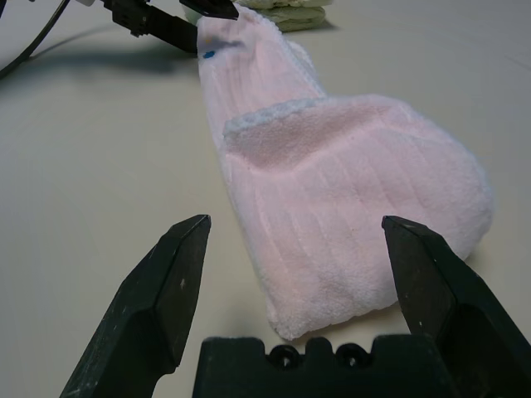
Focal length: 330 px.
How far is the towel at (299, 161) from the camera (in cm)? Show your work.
Physical span ~ 13.6 cm
Edges: (227, 184), (429, 120)
Apparent span = sqrt((429 - 227)**2 + (184 - 120)**2) = 212 px
Distance = focal length * physical span / apparent span = 330 * 13.6 / 212 = 21.2 cm
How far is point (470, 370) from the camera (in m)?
0.075
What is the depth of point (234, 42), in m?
0.329
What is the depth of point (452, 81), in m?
0.355
